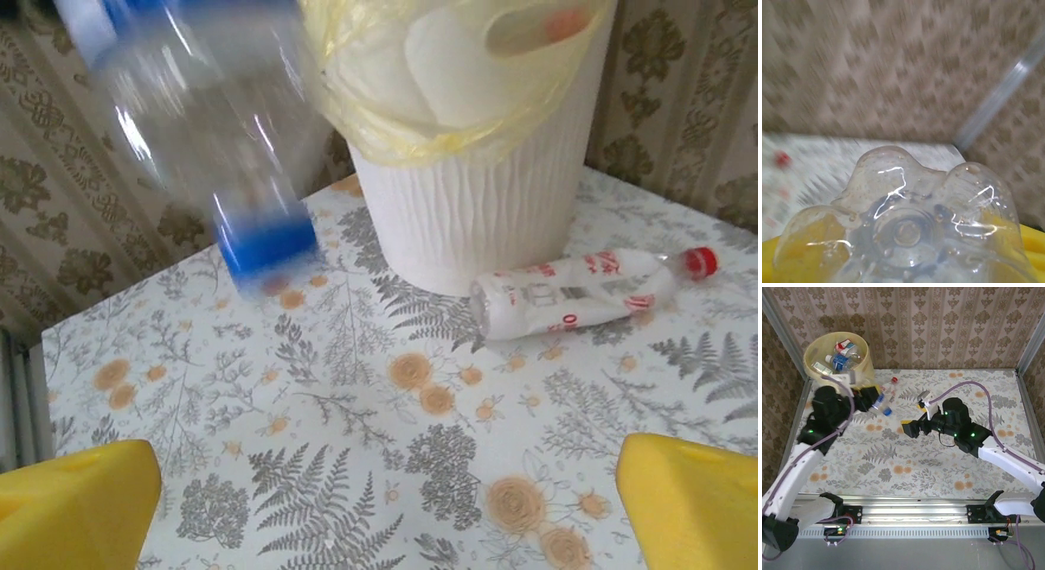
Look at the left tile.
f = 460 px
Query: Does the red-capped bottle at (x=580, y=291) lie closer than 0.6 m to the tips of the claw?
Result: yes
